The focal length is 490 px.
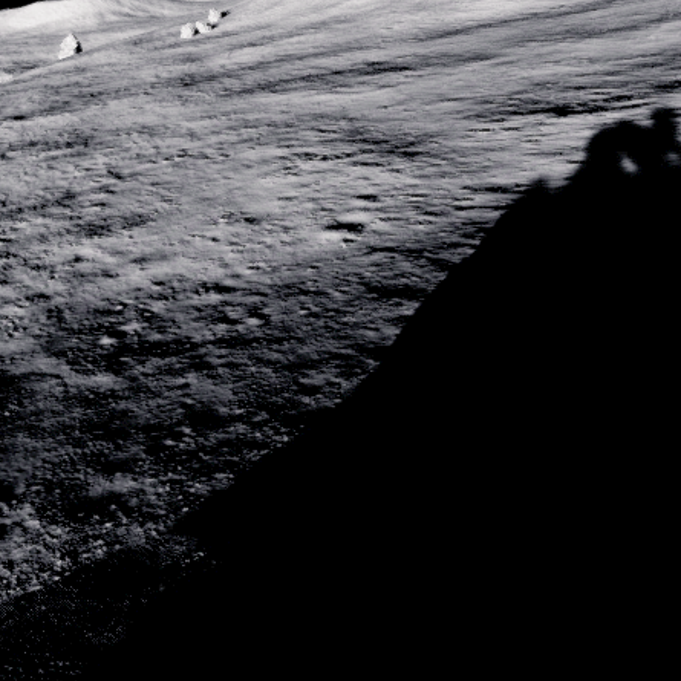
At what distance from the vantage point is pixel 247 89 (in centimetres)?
4800

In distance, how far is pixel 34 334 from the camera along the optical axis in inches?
605

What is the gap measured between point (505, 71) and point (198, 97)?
28.3 m

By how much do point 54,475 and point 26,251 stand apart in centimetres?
1664

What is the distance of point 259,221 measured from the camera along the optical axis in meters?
20.8

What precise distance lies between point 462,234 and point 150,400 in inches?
431

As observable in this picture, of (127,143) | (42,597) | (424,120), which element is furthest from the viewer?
(127,143)

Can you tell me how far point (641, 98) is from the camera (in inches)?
1061

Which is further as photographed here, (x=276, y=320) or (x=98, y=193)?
(x=98, y=193)

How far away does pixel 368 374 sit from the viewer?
33.6ft

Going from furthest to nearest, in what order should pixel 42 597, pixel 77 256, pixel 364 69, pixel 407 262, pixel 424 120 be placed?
pixel 364 69, pixel 424 120, pixel 77 256, pixel 407 262, pixel 42 597

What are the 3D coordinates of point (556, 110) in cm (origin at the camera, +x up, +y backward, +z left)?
(1192, -2757, -1125)

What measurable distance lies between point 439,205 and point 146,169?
784 inches

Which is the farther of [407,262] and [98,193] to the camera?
[98,193]

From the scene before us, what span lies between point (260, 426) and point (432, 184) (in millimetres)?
15346

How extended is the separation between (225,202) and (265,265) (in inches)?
307

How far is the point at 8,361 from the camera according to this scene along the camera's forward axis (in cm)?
1410

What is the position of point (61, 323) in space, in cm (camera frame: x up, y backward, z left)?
(51, -1574, 921)

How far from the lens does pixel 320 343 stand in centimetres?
1190

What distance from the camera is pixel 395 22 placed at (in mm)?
69172

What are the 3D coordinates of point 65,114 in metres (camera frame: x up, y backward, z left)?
(24.11, -53.21, 29.75)

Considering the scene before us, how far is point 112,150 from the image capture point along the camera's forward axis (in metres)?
35.6

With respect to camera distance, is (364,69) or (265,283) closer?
(265,283)
